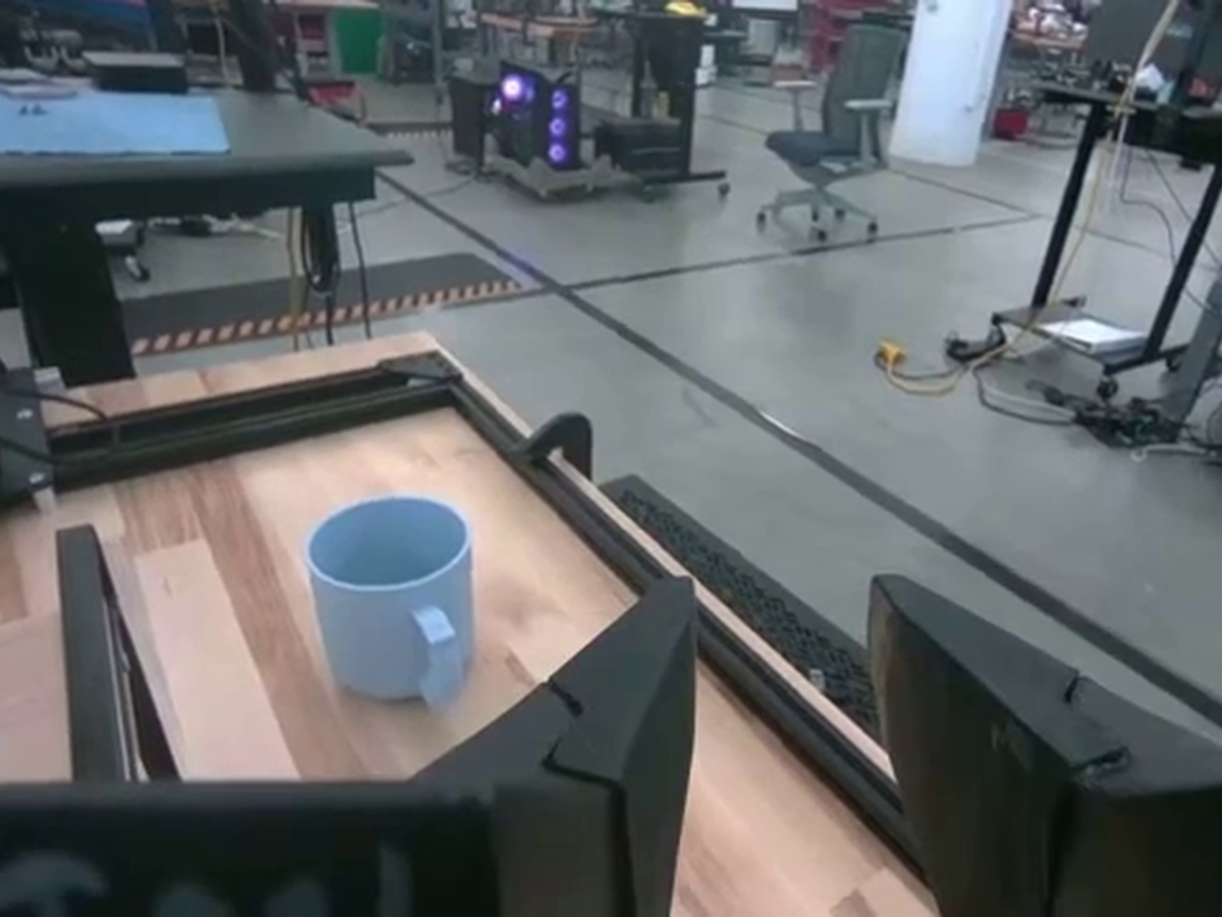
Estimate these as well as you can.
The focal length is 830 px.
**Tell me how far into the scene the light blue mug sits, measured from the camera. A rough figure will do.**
48 cm

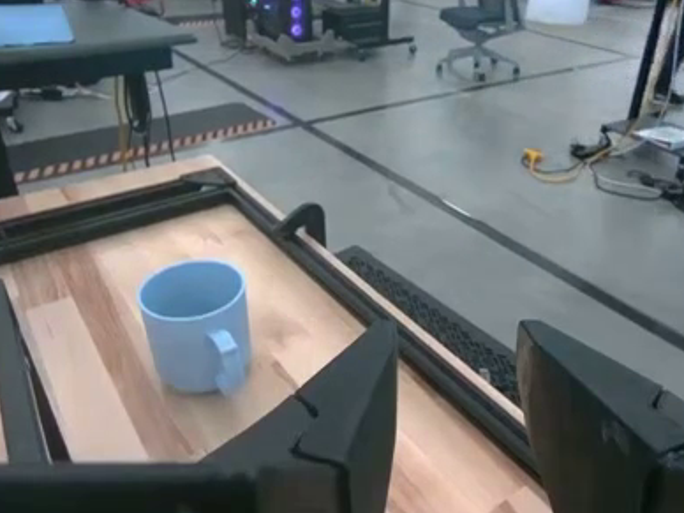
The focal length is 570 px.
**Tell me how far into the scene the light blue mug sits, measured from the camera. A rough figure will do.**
51 cm

